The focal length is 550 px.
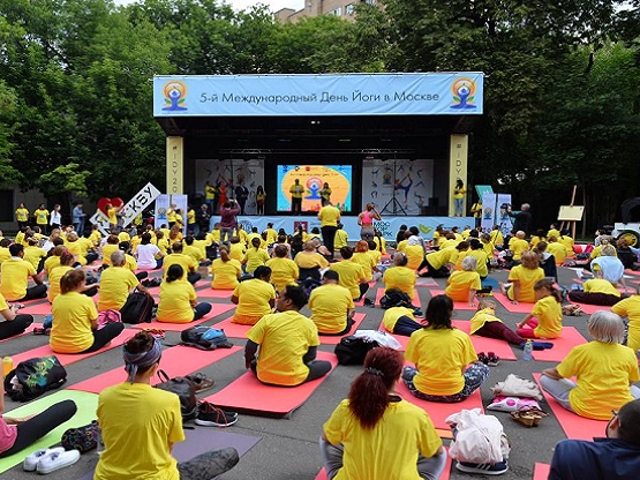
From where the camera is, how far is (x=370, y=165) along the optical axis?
23898mm

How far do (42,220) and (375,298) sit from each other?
16.6 m

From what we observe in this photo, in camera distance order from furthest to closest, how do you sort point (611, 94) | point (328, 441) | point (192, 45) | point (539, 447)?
point (192, 45)
point (611, 94)
point (539, 447)
point (328, 441)

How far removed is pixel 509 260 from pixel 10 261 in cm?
1174

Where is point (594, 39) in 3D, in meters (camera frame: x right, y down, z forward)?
(12.22, -8.91, 24.32)

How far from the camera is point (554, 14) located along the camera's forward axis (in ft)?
75.8

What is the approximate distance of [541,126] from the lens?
24.4 meters

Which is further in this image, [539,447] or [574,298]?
[574,298]

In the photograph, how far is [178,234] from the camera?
13.1 meters

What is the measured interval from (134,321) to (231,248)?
5.19 meters

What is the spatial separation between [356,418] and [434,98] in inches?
668

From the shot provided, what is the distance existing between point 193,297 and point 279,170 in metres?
16.3

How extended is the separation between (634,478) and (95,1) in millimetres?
31035

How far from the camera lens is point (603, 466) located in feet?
7.72

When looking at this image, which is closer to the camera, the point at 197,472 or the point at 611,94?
the point at 197,472

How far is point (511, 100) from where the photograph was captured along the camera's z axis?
2206 cm

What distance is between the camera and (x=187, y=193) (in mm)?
23201

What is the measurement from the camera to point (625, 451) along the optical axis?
7.70 ft

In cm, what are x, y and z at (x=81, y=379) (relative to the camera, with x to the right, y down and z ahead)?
(-245, 142, 558)

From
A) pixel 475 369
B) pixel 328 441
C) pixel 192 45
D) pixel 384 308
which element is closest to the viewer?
pixel 328 441

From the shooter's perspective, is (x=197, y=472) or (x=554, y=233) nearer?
(x=197, y=472)

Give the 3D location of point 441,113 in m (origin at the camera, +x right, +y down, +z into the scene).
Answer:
(4.07, -4.24, 18.34)

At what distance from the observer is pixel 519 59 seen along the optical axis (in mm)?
22011
